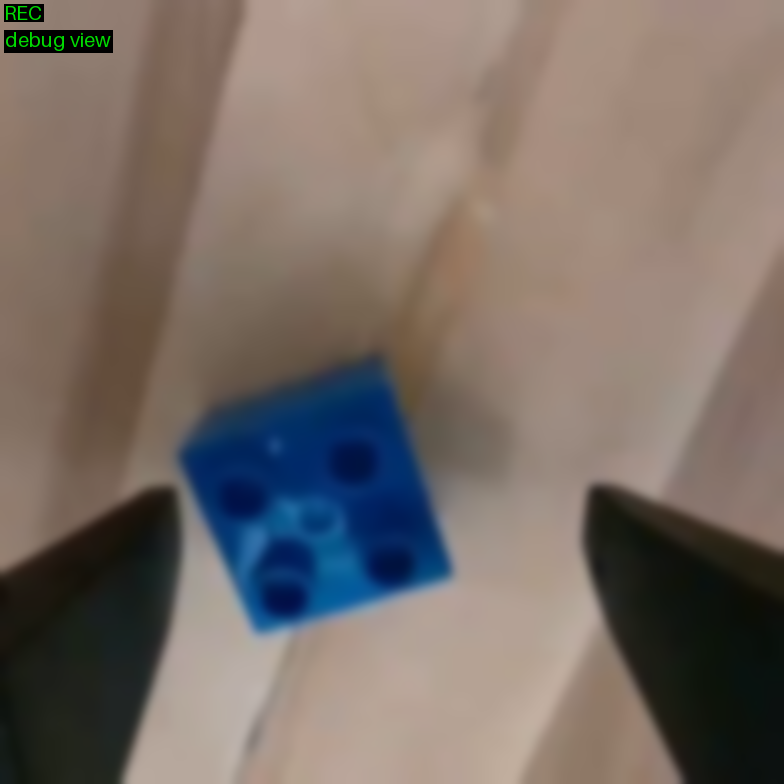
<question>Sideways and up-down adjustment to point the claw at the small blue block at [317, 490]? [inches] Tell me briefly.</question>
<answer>You'd go 0.5 inches left and 0.3 inches up.</answer>
